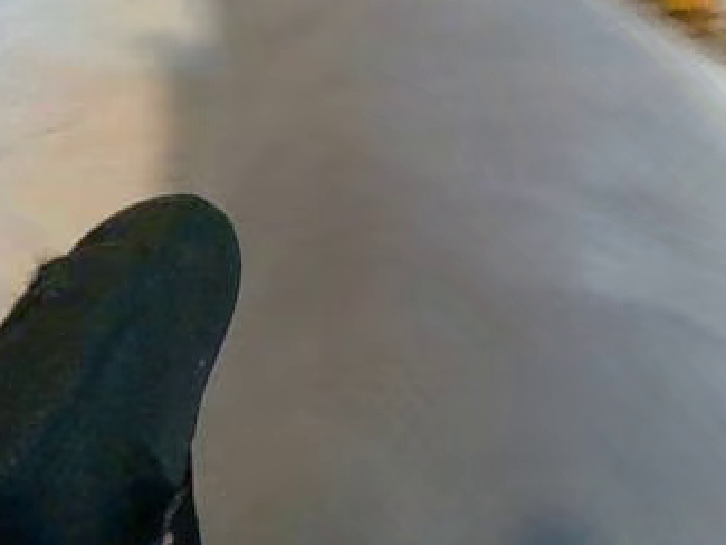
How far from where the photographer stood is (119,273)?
0.273 feet

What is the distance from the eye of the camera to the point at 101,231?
0.310ft

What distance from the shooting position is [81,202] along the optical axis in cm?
36.4

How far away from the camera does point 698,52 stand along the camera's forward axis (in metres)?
0.621

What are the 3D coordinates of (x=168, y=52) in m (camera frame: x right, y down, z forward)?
(-0.093, -0.105, 0.438)

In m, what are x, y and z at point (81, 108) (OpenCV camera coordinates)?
(-0.119, -0.070, 0.396)

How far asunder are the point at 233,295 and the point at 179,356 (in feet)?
0.065

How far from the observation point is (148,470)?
3.20 inches

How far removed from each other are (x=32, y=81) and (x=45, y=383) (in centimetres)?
36.0

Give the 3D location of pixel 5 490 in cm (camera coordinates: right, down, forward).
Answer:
(-2.3, 1.4, 6.4)

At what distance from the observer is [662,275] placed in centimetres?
23.0

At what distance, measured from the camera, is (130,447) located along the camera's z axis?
0.078 metres

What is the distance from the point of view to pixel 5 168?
36.2 centimetres

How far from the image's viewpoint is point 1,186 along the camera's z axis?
0.356 m
